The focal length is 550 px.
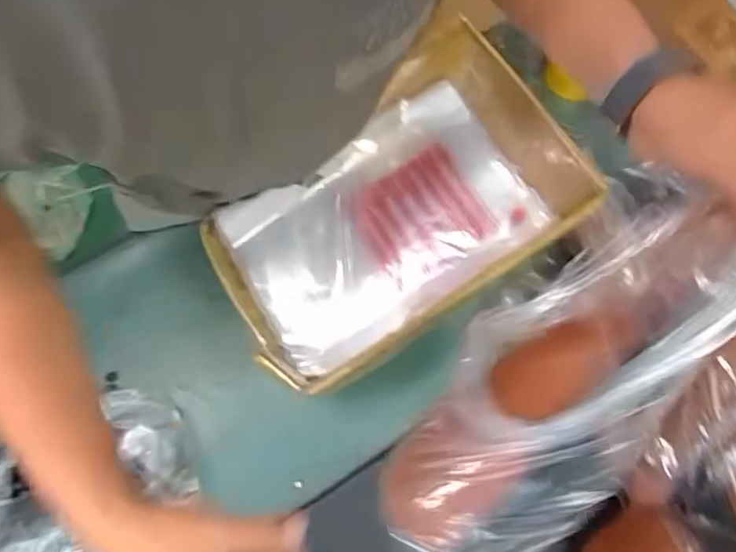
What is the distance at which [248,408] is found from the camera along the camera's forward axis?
0.809 m

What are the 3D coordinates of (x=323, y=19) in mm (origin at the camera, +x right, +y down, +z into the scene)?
(-25, -150, 306)

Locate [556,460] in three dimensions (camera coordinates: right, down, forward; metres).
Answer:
(0.124, 0.117, 0.369)

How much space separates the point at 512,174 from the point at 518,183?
17 millimetres

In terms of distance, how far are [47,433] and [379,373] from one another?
482mm

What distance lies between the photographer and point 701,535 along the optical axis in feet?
1.849

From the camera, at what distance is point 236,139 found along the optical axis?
34.5 centimetres

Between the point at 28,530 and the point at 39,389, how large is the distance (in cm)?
36.4

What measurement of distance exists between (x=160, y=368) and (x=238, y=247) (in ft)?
0.627

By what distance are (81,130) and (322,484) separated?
0.607 m

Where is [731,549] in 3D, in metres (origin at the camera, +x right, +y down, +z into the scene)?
(0.343, 0.252, 0.532)

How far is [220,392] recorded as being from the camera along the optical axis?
80.6 centimetres

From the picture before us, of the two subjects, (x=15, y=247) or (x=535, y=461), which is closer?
(x=535, y=461)

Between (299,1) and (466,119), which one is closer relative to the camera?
(299,1)

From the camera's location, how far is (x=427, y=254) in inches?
30.27

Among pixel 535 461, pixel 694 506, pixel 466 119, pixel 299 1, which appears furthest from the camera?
pixel 466 119

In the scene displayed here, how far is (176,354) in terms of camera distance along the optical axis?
0.800 m

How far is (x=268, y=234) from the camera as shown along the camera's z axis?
2.515ft

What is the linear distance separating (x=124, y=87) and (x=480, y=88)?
1.762ft

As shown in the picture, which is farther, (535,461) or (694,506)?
(694,506)

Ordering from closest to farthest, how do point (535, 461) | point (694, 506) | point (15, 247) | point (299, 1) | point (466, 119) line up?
1. point (299, 1)
2. point (535, 461)
3. point (15, 247)
4. point (694, 506)
5. point (466, 119)

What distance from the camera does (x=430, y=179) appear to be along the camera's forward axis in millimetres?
781

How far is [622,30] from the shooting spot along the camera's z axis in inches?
14.52
